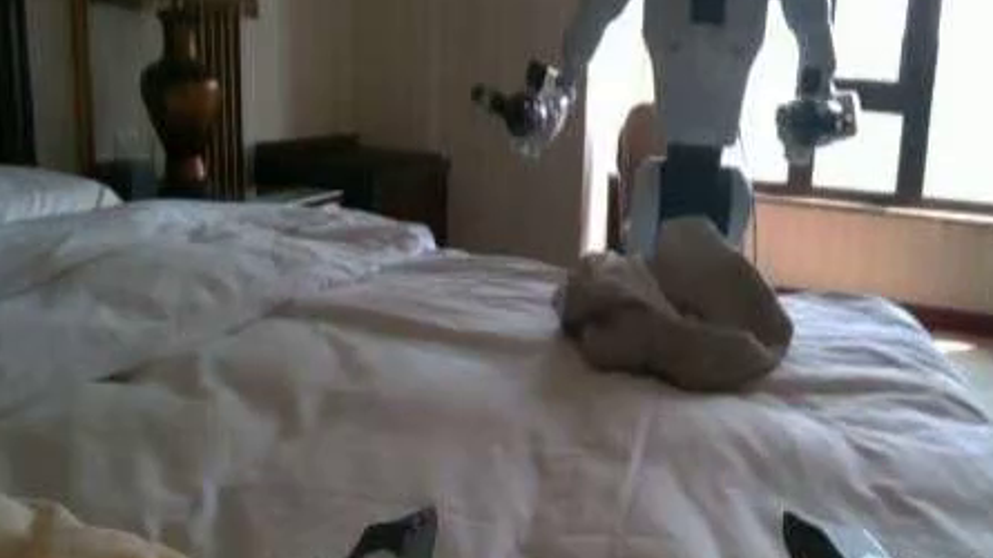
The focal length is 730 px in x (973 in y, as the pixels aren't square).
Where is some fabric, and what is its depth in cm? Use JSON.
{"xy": [637, 329], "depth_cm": 100.2}
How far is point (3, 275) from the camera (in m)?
0.934
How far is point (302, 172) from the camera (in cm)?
272.3
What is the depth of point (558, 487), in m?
0.671
